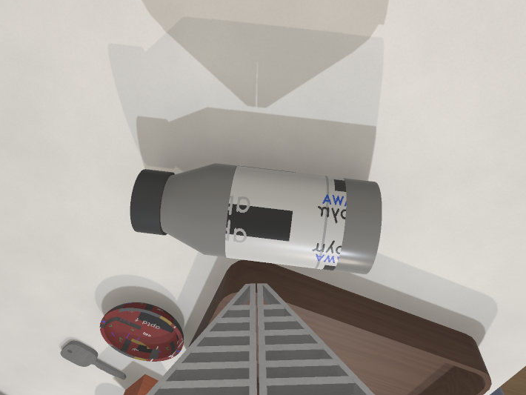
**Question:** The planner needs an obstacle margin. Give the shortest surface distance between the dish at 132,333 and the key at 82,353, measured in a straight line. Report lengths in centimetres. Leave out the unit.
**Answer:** 3

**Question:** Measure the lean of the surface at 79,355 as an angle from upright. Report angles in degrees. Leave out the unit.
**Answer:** 90

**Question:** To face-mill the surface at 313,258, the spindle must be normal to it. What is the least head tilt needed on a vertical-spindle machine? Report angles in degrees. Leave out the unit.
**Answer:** 11

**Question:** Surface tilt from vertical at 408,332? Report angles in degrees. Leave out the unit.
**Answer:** 0

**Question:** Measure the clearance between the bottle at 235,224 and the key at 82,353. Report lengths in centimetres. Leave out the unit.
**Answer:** 16

